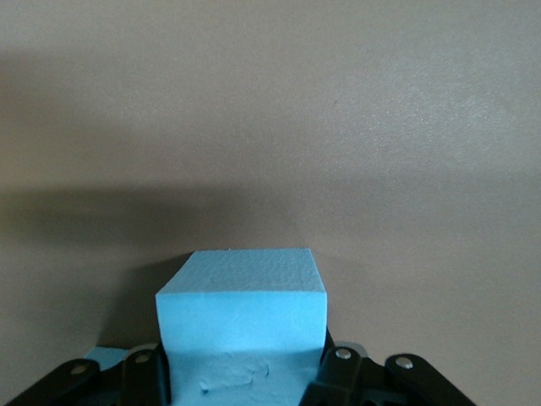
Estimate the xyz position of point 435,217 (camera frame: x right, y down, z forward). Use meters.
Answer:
(0.083, 0.007, 0.166)

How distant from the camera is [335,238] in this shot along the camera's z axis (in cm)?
16.7

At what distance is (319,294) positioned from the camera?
107 millimetres

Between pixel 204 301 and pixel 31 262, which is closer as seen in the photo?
pixel 204 301

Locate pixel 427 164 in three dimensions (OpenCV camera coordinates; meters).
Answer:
(0.078, -0.020, 0.163)

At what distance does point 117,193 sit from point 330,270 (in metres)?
0.115

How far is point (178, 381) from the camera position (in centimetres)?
11.1

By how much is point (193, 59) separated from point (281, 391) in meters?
0.147

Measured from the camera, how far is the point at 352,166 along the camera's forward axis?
16.3cm

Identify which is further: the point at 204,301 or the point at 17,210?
the point at 17,210

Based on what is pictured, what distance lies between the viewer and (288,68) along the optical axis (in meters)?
0.157

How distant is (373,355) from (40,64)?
0.740 ft

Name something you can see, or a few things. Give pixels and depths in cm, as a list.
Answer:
- light blue cube (243,325): 10.7 cm

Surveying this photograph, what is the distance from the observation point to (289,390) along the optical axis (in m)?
0.111

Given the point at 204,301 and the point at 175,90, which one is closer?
the point at 204,301

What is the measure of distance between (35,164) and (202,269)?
10.7cm

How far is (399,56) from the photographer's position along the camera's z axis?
157 mm

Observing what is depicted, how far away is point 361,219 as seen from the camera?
166 millimetres
